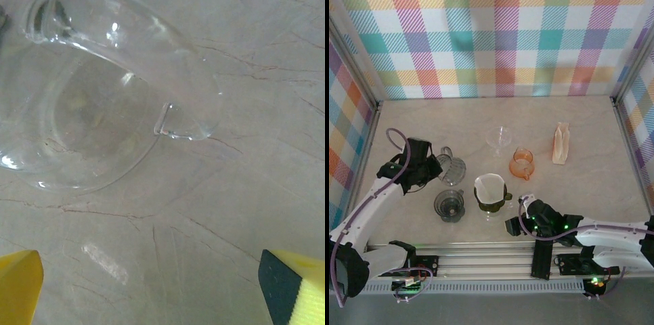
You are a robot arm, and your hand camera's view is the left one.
The surface at (75, 65) lies at a distance from the surface at (293, 205) of about 6 in.
Straight-line distance, the surface at (296, 302) to the surface at (109, 83): 5 in.
The camera sees the surface at (296, 302) at a depth of 3 in.
The camera sees the surface at (139, 219) at a depth of 5 in.
For the surface at (109, 83) versus the surface at (293, 205), closer to the camera is the surface at (293, 205).
The real-world distance between the surface at (94, 113) and the surface at (139, 219) is approximately 3 in.
